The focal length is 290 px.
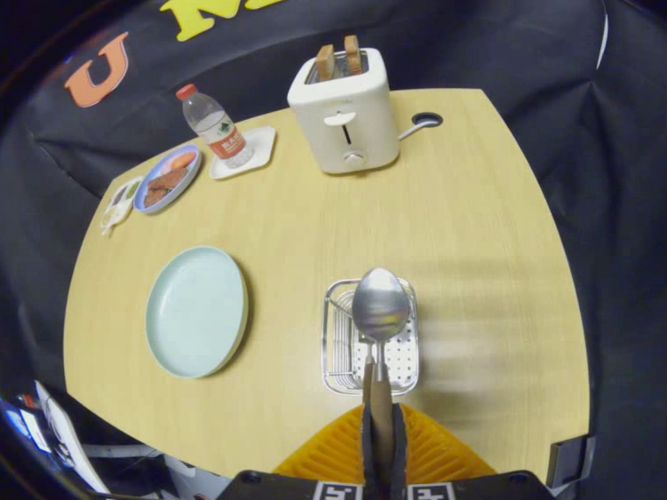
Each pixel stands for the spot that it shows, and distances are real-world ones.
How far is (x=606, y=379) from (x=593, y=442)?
343 millimetres

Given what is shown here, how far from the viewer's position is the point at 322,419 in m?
0.266

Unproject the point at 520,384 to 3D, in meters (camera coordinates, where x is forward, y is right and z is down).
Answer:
(0.223, 0.195, 0.163)

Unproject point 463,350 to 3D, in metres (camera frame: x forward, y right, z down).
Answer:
(0.264, 0.136, 0.122)

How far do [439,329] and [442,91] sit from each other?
58.5 cm

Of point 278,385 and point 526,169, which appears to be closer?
point 278,385

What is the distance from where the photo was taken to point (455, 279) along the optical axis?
1.014ft

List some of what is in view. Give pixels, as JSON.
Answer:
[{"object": "wire holder", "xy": [362, 346]}, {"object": "spoon", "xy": [381, 305]}]

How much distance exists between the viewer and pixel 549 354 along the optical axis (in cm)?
22.7

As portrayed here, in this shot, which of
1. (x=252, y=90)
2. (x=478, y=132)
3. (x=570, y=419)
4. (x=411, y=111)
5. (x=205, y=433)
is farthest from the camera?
(x=252, y=90)

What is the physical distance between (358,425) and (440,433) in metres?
0.037

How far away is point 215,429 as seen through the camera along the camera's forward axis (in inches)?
11.25

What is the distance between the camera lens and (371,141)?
360 millimetres

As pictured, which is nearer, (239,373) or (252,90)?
(239,373)

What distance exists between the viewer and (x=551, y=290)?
0.263m

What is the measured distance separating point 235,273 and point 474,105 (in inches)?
22.58

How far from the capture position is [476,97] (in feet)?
1.604

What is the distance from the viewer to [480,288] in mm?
294
